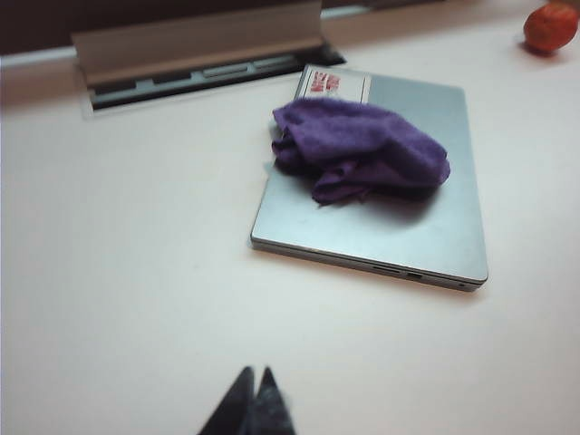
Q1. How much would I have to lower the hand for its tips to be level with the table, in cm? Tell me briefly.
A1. I'd estimate 23.8 centimetres.

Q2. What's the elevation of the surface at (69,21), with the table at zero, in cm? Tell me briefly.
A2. It's 5.9 centimetres up.

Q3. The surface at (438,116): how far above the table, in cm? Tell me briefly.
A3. It's 2.2 centimetres up.

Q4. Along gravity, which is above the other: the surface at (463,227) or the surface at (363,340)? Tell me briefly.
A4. It's the surface at (463,227).

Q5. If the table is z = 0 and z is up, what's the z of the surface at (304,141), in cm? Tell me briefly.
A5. It's 6.6 centimetres up.

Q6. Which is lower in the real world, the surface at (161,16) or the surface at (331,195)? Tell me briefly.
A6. It's the surface at (331,195).

